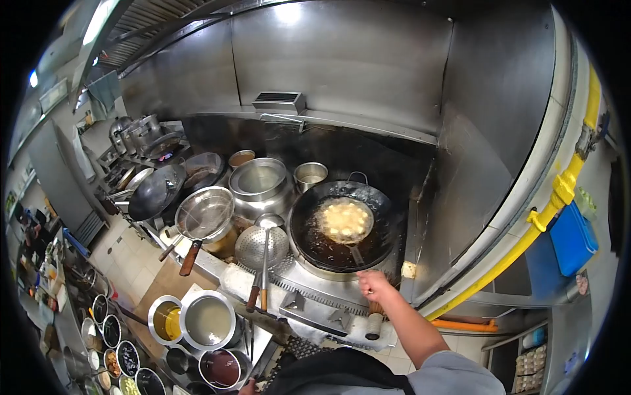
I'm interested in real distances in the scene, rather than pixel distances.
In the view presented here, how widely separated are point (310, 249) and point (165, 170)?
1006mm

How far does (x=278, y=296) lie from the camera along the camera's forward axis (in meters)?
0.664

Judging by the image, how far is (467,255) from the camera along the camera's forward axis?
382mm

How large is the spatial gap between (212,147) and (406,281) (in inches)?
54.36

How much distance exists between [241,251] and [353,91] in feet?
3.049

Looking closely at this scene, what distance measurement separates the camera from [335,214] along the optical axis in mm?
862

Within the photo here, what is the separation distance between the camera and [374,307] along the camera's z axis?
0.600 meters

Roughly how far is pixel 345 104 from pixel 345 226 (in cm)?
62.2

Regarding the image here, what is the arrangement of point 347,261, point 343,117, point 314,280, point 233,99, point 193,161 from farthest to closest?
point 193,161, point 233,99, point 343,117, point 314,280, point 347,261

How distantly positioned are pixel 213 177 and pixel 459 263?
1165 mm

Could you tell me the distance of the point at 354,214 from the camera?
0.862 meters

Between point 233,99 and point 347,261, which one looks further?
point 233,99

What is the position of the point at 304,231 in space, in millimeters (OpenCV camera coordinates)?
(-45, 104, 811)

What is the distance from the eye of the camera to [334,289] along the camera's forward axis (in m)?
0.791

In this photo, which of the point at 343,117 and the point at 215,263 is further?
the point at 343,117

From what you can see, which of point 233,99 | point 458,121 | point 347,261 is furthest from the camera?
point 233,99

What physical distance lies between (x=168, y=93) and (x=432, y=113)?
6.409ft

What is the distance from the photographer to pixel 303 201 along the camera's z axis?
883mm

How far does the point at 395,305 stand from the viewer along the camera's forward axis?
0.445 metres

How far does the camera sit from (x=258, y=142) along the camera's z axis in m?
1.121

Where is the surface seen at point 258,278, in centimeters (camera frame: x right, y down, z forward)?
(-21.3, 27.0, 69.2)

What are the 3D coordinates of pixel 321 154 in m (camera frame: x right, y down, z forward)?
(0.029, -0.270, 1.044)

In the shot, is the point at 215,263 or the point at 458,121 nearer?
the point at 458,121
